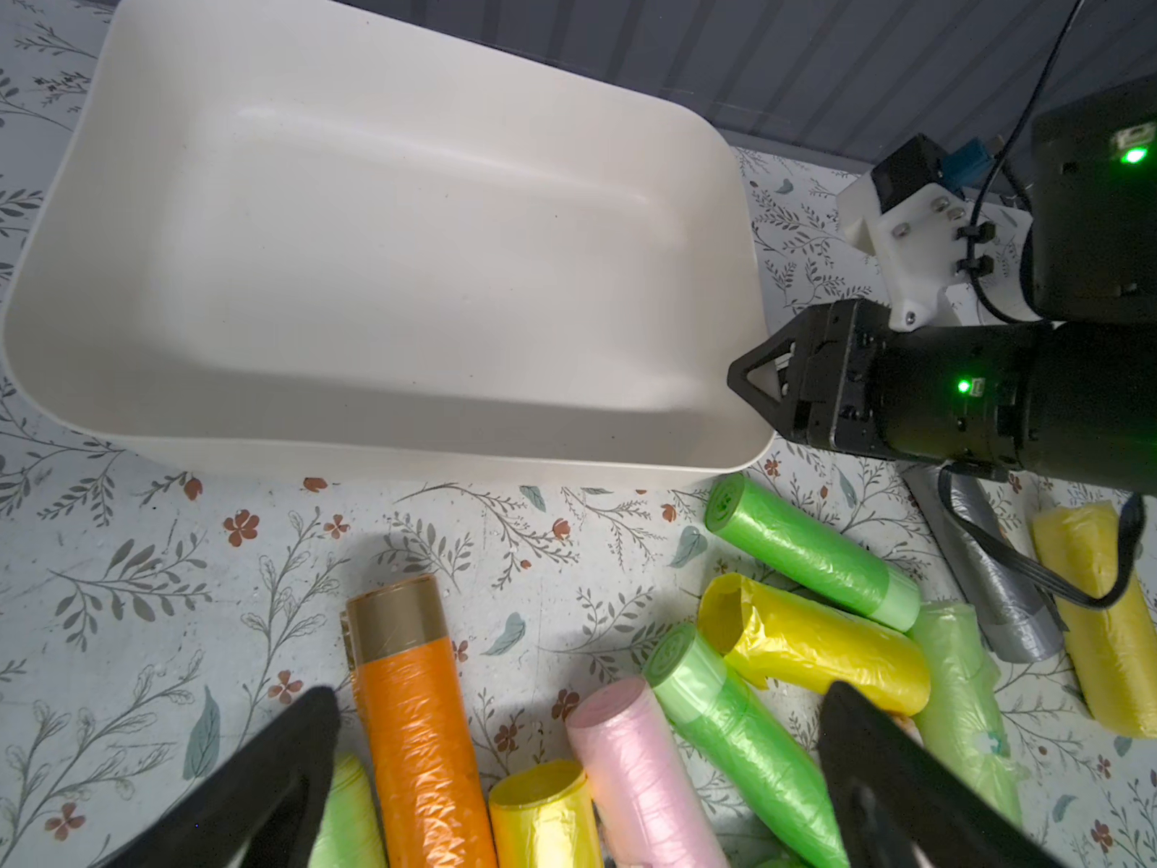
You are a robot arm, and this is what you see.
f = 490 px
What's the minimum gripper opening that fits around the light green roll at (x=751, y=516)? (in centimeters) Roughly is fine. 4 cm
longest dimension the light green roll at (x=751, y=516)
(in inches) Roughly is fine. 6 in
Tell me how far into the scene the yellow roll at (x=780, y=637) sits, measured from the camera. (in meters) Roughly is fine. 0.27 m
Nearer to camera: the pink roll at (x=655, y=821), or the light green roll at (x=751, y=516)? the pink roll
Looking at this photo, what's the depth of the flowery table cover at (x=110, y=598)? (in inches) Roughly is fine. 9 in
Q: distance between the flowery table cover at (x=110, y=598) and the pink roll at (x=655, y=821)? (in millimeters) 274 mm
